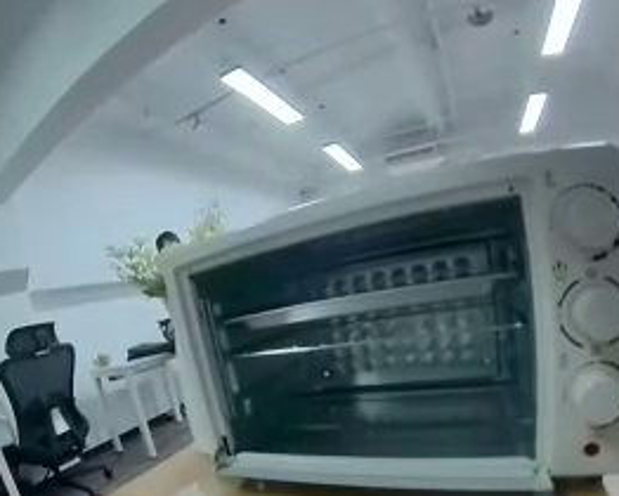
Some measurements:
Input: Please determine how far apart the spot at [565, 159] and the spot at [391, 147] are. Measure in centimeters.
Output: Approximately 666.1 centimeters.
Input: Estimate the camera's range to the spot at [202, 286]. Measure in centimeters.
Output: I'd say 36.3 centimeters.
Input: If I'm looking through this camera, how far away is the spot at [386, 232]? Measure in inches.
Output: Close to 11.5 inches.
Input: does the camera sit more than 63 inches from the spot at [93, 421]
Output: yes
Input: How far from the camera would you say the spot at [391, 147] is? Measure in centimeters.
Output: Looks like 654.5 centimeters.
